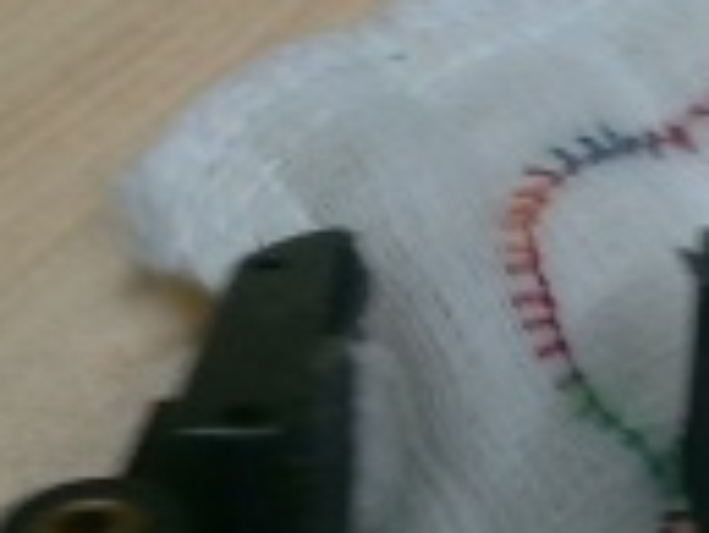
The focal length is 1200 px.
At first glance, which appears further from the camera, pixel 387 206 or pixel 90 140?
pixel 90 140

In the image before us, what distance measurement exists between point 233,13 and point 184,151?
27 millimetres

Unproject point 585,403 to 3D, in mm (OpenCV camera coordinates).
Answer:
(19, 11, 96)

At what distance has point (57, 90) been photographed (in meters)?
0.129

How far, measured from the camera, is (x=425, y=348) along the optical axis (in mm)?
99

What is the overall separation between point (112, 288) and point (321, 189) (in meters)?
0.025

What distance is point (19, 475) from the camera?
10.9 centimetres

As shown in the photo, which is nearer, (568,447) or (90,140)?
(568,447)

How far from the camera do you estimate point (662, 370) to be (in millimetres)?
98

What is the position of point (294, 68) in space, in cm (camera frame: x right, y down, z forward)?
(-0.5, -1.8, 11.3)

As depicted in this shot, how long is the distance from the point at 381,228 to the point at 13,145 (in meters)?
0.044

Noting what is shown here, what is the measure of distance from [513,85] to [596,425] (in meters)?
0.034

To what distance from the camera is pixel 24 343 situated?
116mm

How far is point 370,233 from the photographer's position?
0.340 feet

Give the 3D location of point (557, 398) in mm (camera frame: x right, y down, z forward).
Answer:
(17, 11, 96)

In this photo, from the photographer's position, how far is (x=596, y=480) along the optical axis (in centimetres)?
9.3

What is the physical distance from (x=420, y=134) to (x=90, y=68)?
41 millimetres

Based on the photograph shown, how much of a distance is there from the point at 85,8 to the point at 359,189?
46mm

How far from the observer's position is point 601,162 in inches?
4.17

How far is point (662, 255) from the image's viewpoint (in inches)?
4.03
